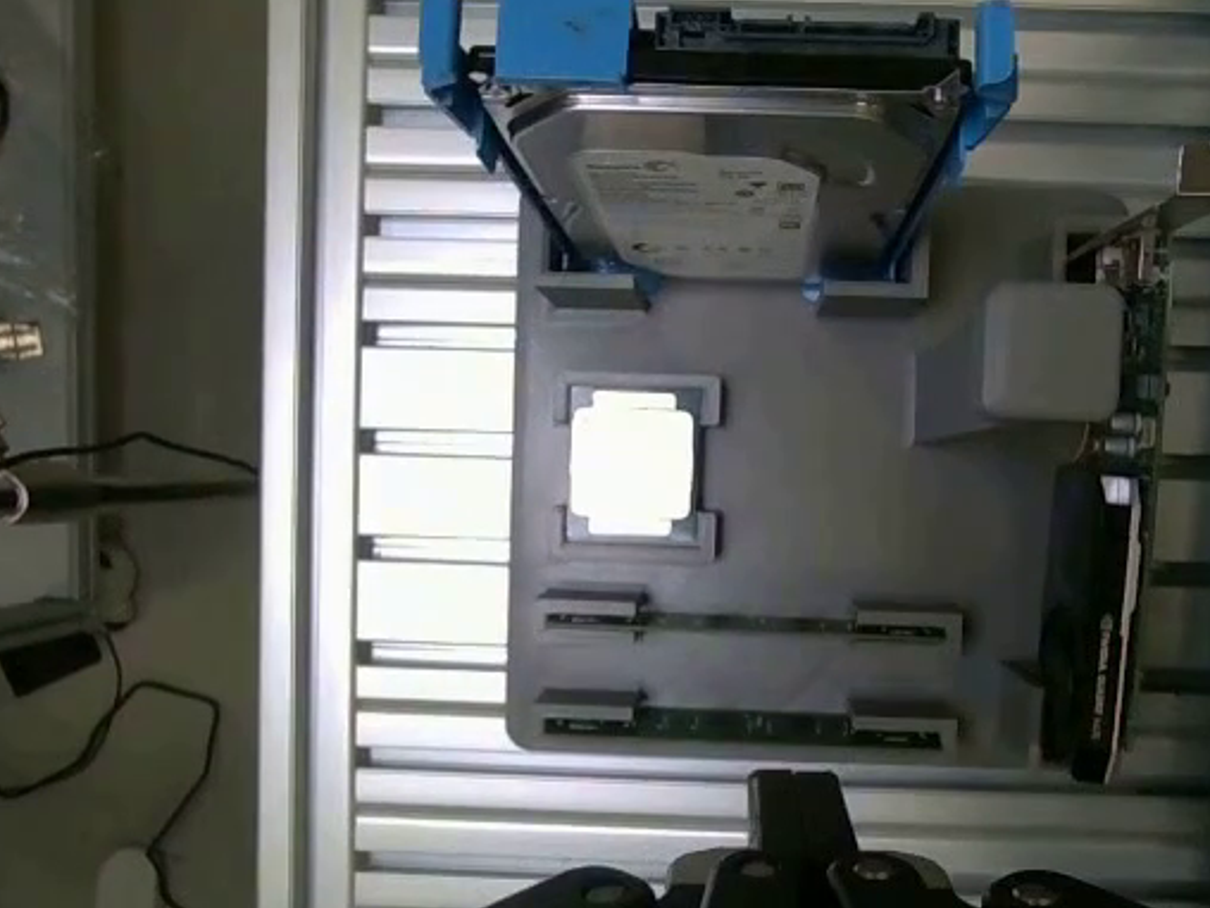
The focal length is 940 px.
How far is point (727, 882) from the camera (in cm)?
10.4
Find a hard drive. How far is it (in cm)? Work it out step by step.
Position in the image: (706, 144)
Edge pixels: (462, 126), (976, 146)
Span in the image = √((976 − 462)² + (146 − 126)²) = 514 px
Real span ≈ 11.3 cm
Distance = focal length × real span ÷ span in the image = 940 × 11.3 ÷ 514 = 20.7 cm
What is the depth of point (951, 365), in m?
0.252
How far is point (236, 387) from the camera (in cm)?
120.6
